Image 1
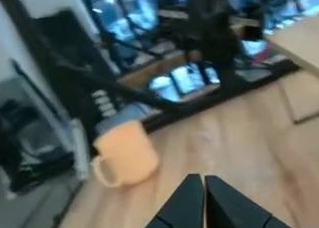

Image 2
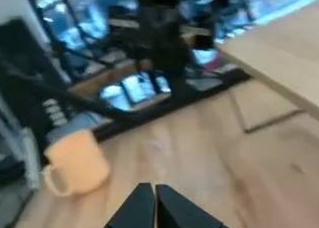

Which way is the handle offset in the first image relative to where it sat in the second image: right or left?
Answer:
right
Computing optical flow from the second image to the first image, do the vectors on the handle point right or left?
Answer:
right
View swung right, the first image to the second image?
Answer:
yes
